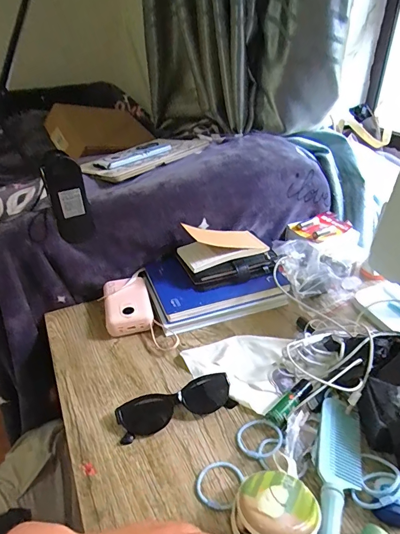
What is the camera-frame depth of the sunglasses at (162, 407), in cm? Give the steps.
Edge pixels: (118, 424), (229, 385)
Physical span across the line of sight ≈ 14.1 cm
Span in pixels = √((229 − 118)² + (424 − 385)²) = 118 px
Focal length ≈ 380 px
Distance = focal length × physical span / span in pixels = 380 × 14.1 / 118 = 45.4 cm
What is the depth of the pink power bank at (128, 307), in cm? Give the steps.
Edge pixels: (126, 278), (126, 335)
Physical span across the line of sight ≈ 8.9 cm
Span in pixels = 335 − 278 = 57 px
Distance = focal length × physical span / span in pixels = 380 × 8.9 / 57 = 59.3 cm
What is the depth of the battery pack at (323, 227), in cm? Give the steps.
Edge pixels: (287, 229), (352, 226)
Physical span across the line of sight ≈ 12.9 cm
Span in pixels = √((352 − 287)² + (229 − 226)²) = 65 px
Distance = focal length × physical span / span in pixels = 380 × 12.9 / 65 = 75.4 cm
